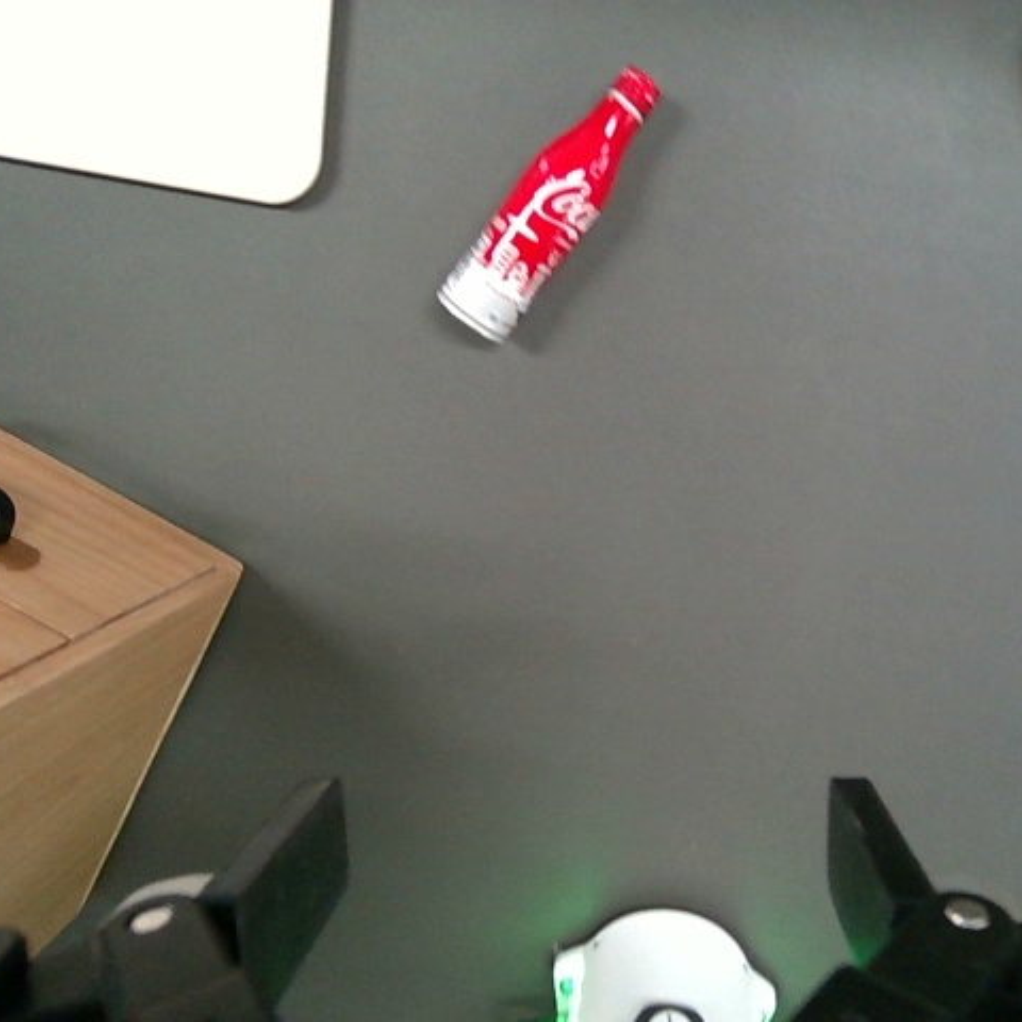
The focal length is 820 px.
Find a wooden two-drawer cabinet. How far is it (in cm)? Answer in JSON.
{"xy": [45, 682], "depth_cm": 41.5}
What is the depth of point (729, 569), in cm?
60.6
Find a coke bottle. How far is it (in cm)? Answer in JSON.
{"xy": [550, 209], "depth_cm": 50.3}
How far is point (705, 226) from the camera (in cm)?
54.7
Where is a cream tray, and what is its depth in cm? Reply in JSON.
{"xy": [130, 96], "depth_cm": 54.1}
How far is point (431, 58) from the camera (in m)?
0.53
